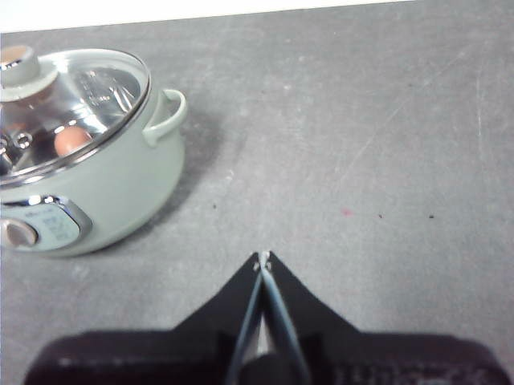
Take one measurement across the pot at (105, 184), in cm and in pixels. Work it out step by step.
Physical size ≈ 24.9 cm
Opposite edges: (93, 49), (93, 251)
Size in pixels = 251 − 49 = 202 px
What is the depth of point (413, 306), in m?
0.334
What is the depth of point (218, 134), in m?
0.531
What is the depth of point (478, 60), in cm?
55.2
